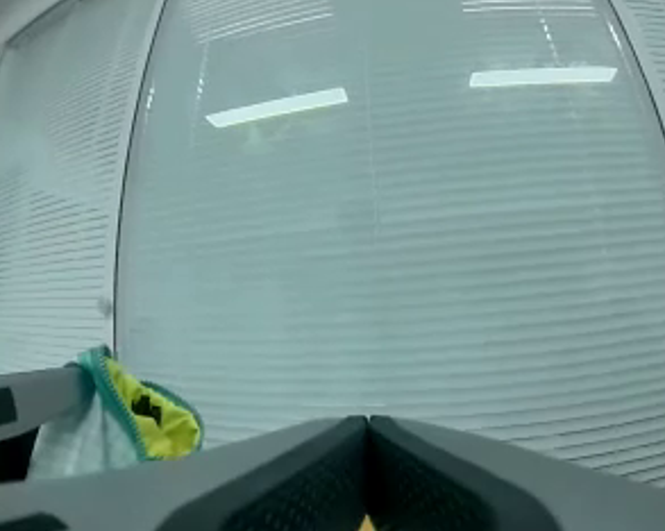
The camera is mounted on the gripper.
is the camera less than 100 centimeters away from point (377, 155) yes
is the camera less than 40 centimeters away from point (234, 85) no
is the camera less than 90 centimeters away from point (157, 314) yes
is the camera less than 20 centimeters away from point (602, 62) no
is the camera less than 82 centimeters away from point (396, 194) yes
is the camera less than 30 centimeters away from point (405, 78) no
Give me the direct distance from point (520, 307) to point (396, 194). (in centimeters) About 26.9 centimeters.
